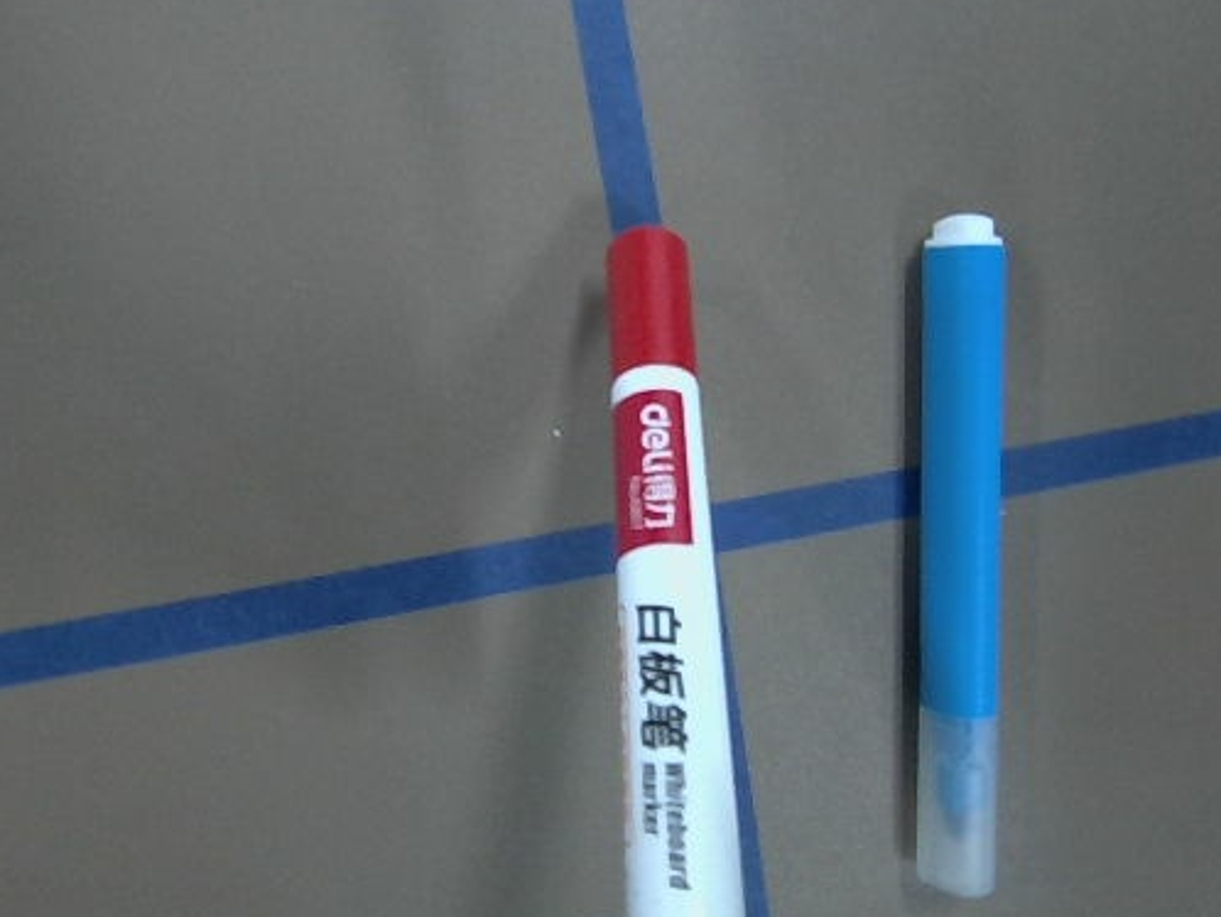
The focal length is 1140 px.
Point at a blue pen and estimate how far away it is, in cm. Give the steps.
Location: (964, 256)
Opposite edges: (957, 893), (964, 214)
Span in the image = √((964 − 957)² + (893 − 214)²) = 679 px
Actual span ≈ 13.3 cm
Distance from the camera = focal length × actual span / span in the image = 1140 × 13.3 / 679 = 22.3 cm
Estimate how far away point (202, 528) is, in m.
0.209
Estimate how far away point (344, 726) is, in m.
0.214
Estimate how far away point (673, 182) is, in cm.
22.0
